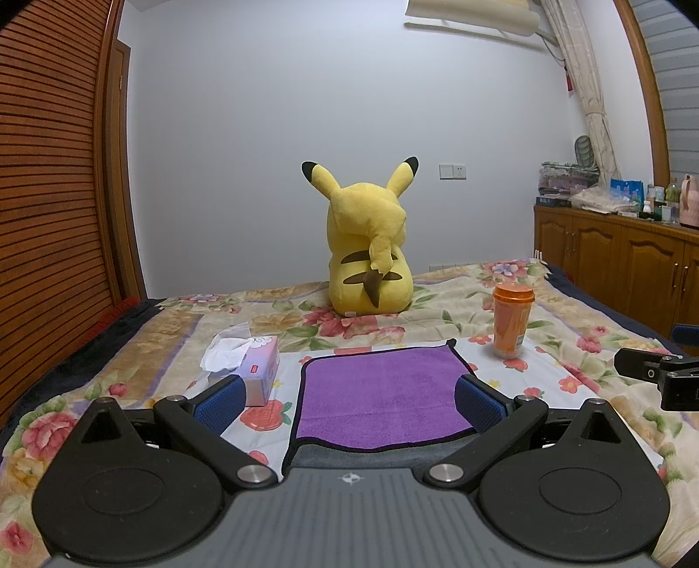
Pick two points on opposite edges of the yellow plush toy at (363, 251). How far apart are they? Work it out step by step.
Actual size: about 35.6 cm
Endpoints: (360, 183), (366, 314)
Size in pixels = sqrt((366 - 360)^2 + (314 - 183)^2) = 131 px
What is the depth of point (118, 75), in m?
1.22
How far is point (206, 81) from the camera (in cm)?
145.4
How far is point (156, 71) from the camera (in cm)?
137.2
